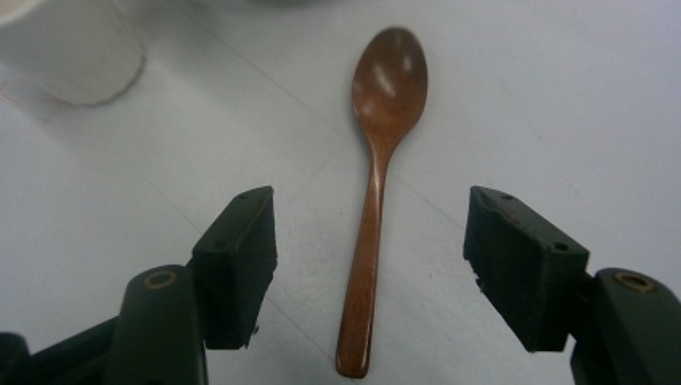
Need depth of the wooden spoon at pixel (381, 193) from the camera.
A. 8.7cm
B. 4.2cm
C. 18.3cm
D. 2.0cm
C.
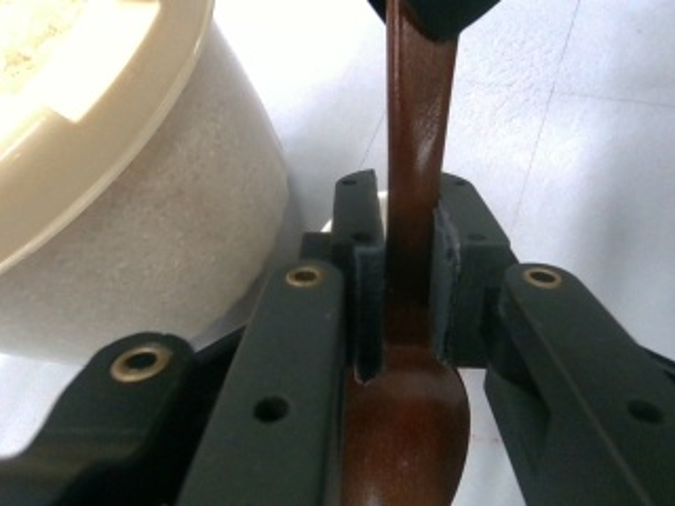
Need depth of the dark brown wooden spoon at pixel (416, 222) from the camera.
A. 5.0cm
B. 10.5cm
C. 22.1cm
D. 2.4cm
B.
